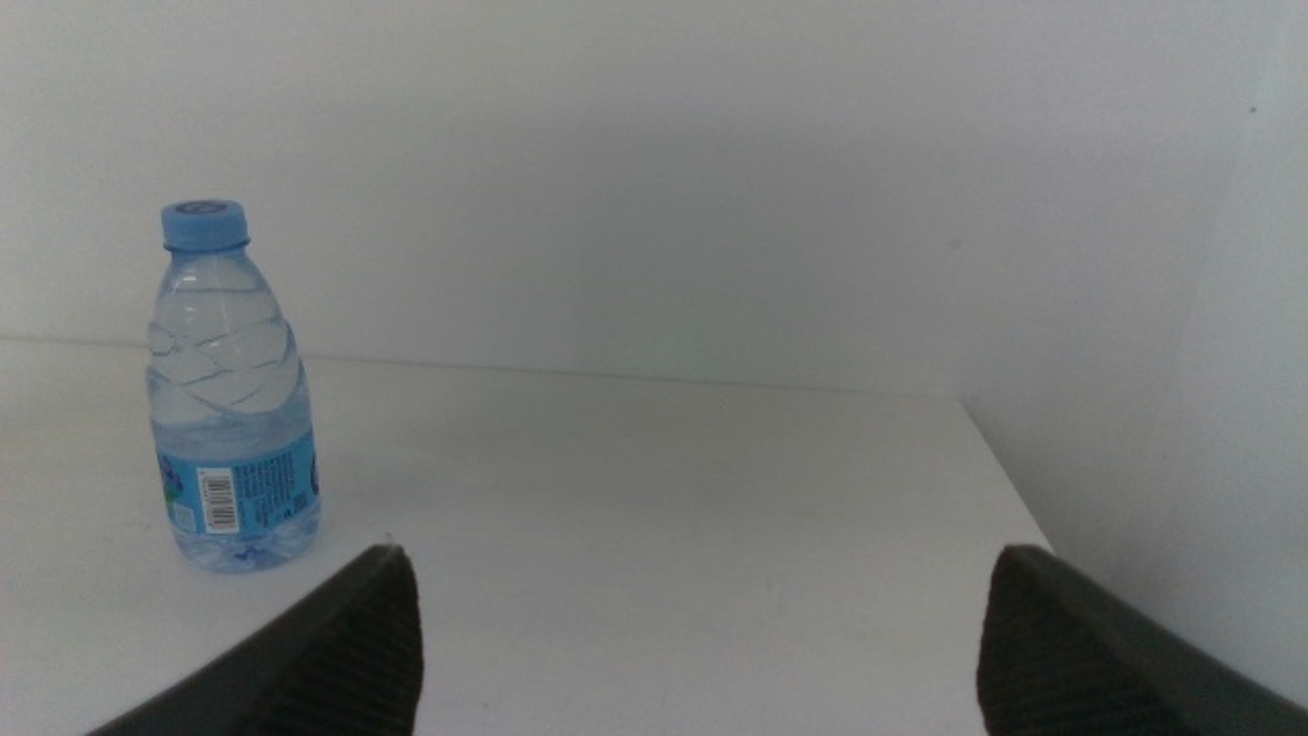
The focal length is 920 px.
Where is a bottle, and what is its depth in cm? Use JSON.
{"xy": [225, 375], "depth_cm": 39.2}
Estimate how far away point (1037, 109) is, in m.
0.573
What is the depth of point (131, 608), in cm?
40.0
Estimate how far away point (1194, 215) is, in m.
0.598
